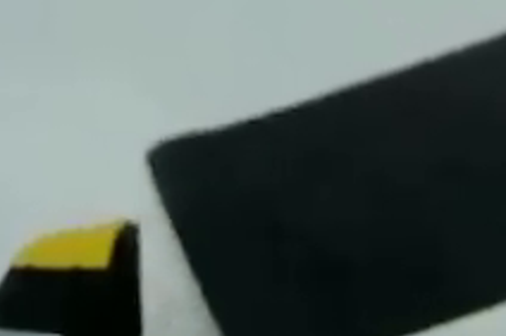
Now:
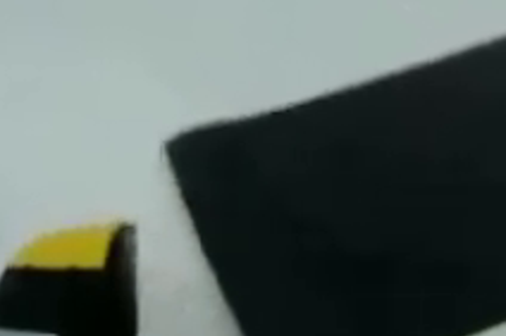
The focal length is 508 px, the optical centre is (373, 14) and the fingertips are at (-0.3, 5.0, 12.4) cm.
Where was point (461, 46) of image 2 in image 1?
[436, 52]
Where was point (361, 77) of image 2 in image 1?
[336, 86]
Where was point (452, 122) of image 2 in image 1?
[426, 126]
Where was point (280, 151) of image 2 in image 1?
[258, 158]
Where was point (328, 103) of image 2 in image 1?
[306, 110]
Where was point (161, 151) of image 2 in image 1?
[143, 160]
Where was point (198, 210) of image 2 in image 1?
[178, 217]
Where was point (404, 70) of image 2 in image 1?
[381, 76]
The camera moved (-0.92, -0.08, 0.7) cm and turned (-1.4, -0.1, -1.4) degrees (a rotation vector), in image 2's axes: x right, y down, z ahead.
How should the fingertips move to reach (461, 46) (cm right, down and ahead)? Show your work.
In image 1: (436, 52)
Lens distortion: small
With the camera's turn undone = (436, 52) rotated by (1.4, 0.1, 1.4) degrees = (436, 41)
Parallax in x = 436 − 461 = -25 px
Pixels from centre = 436 − 373 = 63 px
Depth = (focal length × move right − pixels from centre × move ahead) / parallax = (508 × (-0.92) − 63 × 0.7) / (-25) = (-467.36 − 44.1) / (-25) = -511.46 / (-25) = 20.5 cm
Right of the camera = (x − centre x) × depth / focal length = (461 − 373) × 20.5 / 508 = 3.6 cm
Down from the camera = (y − centre y) × depth / focal length = (46 − 14) × 20.5 / 508 = 1.3 cm
From the fingertips = (right, down, depth) − fingertips = (3.6, 1.3, 20.5) − (-0.3, 5.0, 12.4) = (3.9, -3.7, 8.1) cm
Between the fingers? no
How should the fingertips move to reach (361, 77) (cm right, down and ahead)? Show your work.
In image 1: (336, 86)
Lens distortion: small
With the camera's turn undone = (336, 86) rotated by (1.4, 0.1, 1.4) degrees = (335, 72)
Parallax in x = 335 − 361 = -26 px
Pixels from centre = 335 − 373 = -38 px
Depth = (focal length × move right − pixels from centre × move ahead) / parallax = (508 × (-0.92) − (-38) × 0.7) / (-26) = (-467.36 − (-26.6)) / (-26) = -440.76 / (-26) = 17.0 cm
Right of the camera = (x − centre x) × depth / focal length = (361 − 373) × 17.0 / 508 = -0.4 cm
Down from the camera = (y − centre y) × depth / focal length = (77 − 14) × 17.0 / 508 = 2.1 cm
From the fingertips = (right, down, depth) − fingertips = (-0.4, 2.1, 17.0) − (-0.3, 5.0, 12.4) = (-0.1, -2.9, 4.6) cm
Between the fingers? no
